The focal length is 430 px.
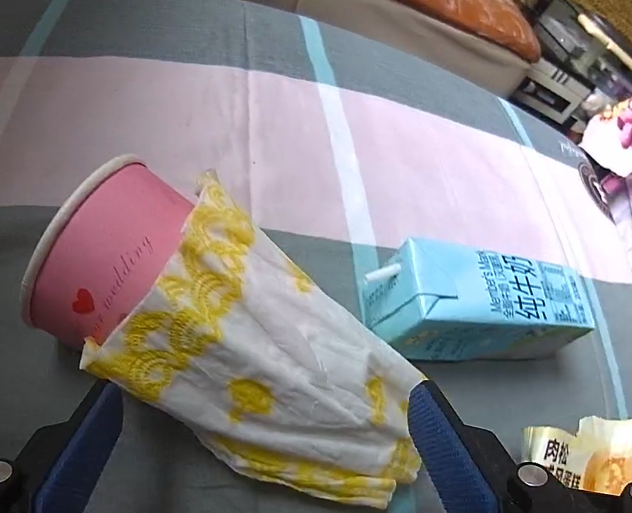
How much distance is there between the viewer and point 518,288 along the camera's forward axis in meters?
0.18

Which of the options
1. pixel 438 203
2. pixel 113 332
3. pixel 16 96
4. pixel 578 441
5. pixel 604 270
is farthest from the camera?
pixel 604 270

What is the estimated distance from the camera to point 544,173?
0.35m

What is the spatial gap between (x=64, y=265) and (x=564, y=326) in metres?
0.21

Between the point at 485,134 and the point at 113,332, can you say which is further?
the point at 485,134

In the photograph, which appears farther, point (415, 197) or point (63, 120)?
point (415, 197)

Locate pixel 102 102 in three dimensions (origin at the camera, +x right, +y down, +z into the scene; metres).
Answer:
(-0.122, -0.092, 0.218)

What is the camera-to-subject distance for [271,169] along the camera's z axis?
0.23 meters

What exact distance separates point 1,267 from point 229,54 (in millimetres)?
209

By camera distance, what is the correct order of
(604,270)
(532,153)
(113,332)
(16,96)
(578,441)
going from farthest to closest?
(532,153)
(604,270)
(16,96)
(578,441)
(113,332)

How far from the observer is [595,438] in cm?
17.4

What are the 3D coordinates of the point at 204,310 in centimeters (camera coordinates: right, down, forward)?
(-3.1, 1.5, 11.7)

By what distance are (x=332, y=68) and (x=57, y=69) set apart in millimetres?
198

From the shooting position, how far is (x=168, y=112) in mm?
230

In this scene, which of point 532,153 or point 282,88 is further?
point 532,153

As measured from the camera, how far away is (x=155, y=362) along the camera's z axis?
11.5 centimetres

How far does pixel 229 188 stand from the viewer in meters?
0.22

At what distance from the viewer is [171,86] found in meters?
0.24

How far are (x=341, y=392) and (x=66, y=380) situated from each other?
10.5 centimetres

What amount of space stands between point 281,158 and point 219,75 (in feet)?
0.26

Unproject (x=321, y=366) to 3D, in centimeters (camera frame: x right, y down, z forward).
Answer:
(0.2, 3.4, 13.1)

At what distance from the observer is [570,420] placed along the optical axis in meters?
0.23

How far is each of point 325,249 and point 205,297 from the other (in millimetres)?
107
